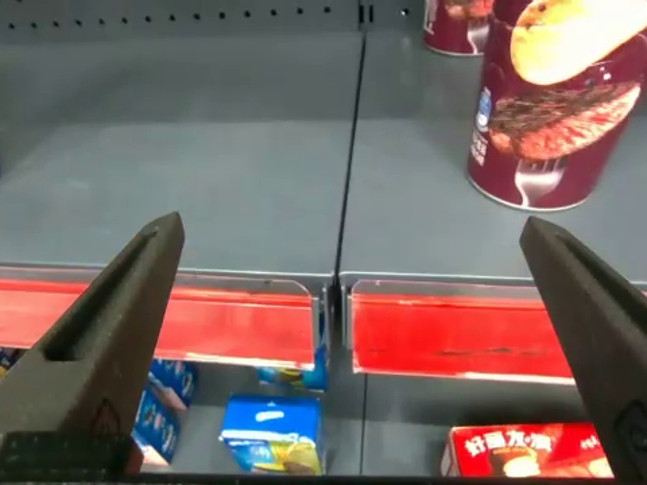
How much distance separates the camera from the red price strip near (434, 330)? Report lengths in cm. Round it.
Close to 20 centimeters.
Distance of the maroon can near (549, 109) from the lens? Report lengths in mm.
About 184 millimeters.
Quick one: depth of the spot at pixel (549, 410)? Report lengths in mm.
Looks like 541 millimeters.
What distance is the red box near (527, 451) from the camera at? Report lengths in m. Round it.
Somewhere near 0.42 meters.
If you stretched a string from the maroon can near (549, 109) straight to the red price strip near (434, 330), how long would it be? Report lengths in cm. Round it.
It comes to 11 centimeters.
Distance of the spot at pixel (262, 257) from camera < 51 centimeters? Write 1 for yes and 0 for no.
1
